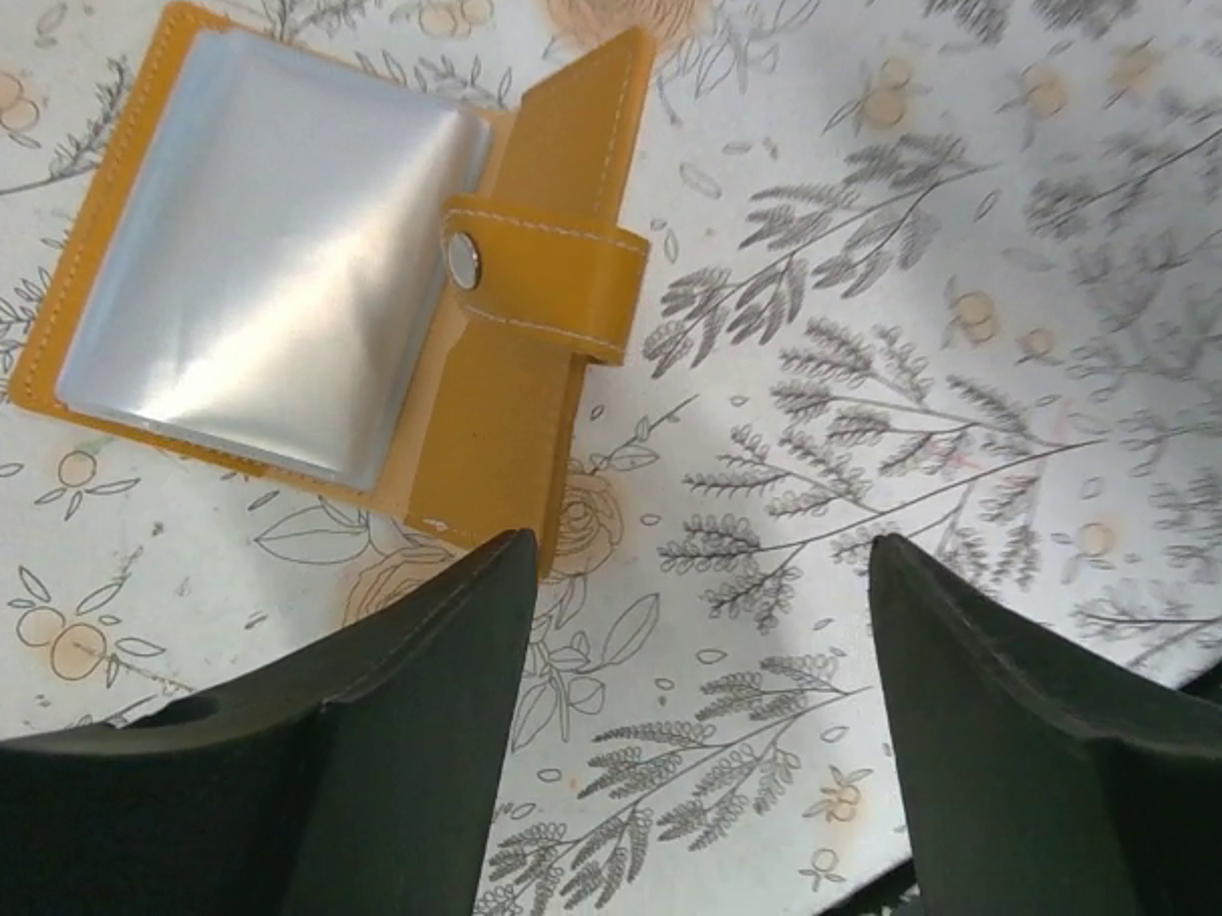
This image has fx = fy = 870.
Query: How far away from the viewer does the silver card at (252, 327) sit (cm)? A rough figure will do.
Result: 20cm
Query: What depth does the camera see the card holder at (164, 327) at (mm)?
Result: 194mm
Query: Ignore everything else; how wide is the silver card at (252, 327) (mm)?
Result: 72mm
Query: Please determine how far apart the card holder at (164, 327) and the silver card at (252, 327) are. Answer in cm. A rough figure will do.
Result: 2cm
